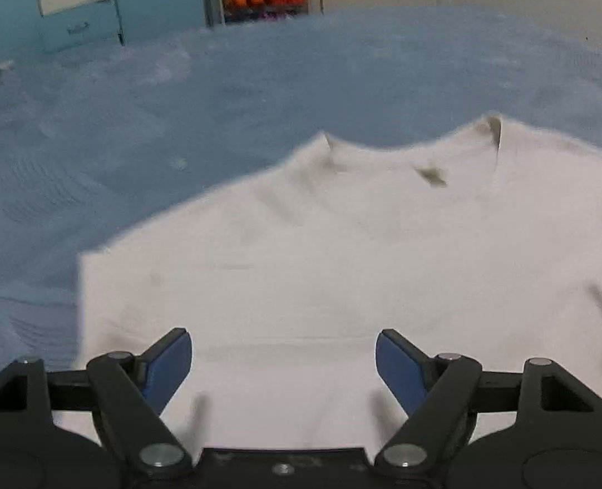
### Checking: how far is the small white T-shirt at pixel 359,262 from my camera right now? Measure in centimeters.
23.4 cm

